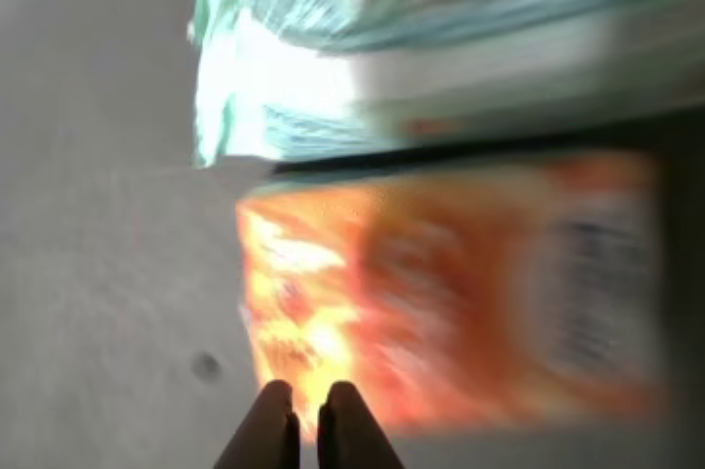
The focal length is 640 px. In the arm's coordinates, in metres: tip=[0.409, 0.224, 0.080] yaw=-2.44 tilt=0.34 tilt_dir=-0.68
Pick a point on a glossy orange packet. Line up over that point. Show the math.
Glossy orange packet: at (450, 283)
Where the gripper would land: (308, 350)
Error right in the image ~ 0.025 m
Error up in the image ~ 0.016 m
Image right, in the arm's axes = (cos(yaw), sin(yaw)) = (cos(-2.44), sin(-2.44)) = (-0.764, -0.645)
Image up, in the arm's axes = (-sin(yaw), cos(yaw)) = (0.645, -0.764)
Move = error right * image right + error up * image up = 0.025 * (-0.764, -0.645) + 0.016 * (0.645, -0.764) = (-0.009, -0.028) m
Goal = tip + move = (0.409, 0.224) + (-0.009, -0.028) = (0.400, 0.196) m
Distance to move = sqrt((-0.009)**2 + (-0.028)**2) = 0.029 m
Lined up before moving (within 0.02 m)? 0.029 >= 0.02, so no
